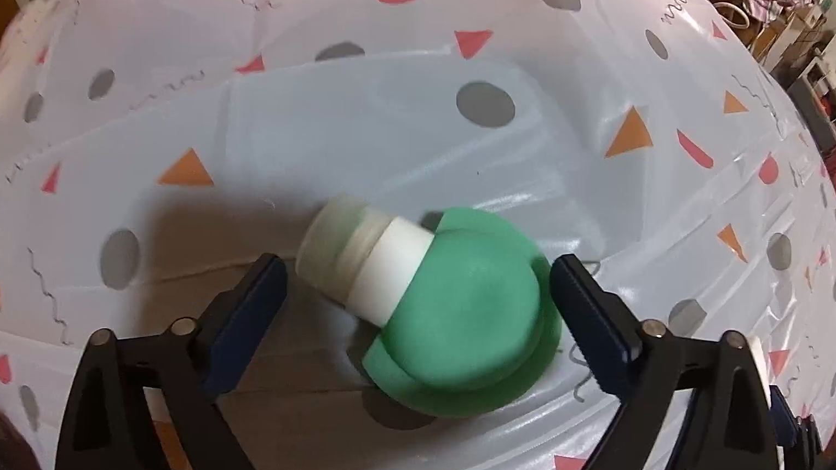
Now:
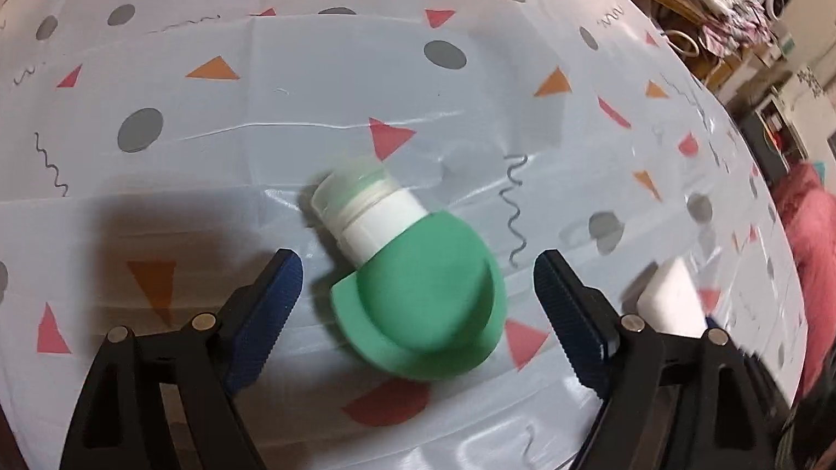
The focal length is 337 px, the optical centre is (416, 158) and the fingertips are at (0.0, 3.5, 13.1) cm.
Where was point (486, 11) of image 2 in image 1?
[532, 28]
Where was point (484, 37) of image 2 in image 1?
[534, 69]
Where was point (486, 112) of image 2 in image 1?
[550, 194]
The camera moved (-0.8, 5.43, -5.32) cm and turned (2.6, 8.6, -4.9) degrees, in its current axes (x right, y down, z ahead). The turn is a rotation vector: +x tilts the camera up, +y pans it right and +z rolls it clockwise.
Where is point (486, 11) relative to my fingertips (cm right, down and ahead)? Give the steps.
In image 1: (532, 28)
Lens distortion: too large to triangulate
Depth ≈ 24.9 cm
Right of the camera ≈ 5.6 cm
Down from the camera ≈ -11.8 cm
Offset = (right, down, depth) - fingertips = (5.6, -11.8, 24.9) - (0.0, 3.5, 13.1) = (5.6, -15.3, 11.8) cm
Would closing now pinch that exact spot? no
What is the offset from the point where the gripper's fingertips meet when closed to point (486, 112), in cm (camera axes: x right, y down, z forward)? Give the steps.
In image 1: (550, 194)
Lens distortion: small
Without the rotation = (550, 194) rotated by (-2.6, -8.6, 4.9) degrees = (491, 216)
Disparity in y = 216 - 112 = 104 px
Pixels from centre = 216 - 158 = 58 px
Depth = (focal length × move down - pixels from centre × move ahead) / disparity = (337 × 5.43 - 58 × (-5.32)) / 104 = (1829.91 - (-308.56)) / 104 = 2138.47 / 104 = 20.6 cm
Right of the camera = (x - centre x) × depth / focal length = (486 - 416) × 20.6 / 337 = 4.3 cm
Down from the camera = (y - centre y) × depth / focal length = (112 - 158) × 20.6 / 337 = -2.8 cm
Offset = (right, down, depth) - fingertips = (4.3, -2.8, 20.6) - (0.0, 3.5, 13.1) = (4.3, -6.3, 7.5) cm
Would closing now pinch that exact spot? no
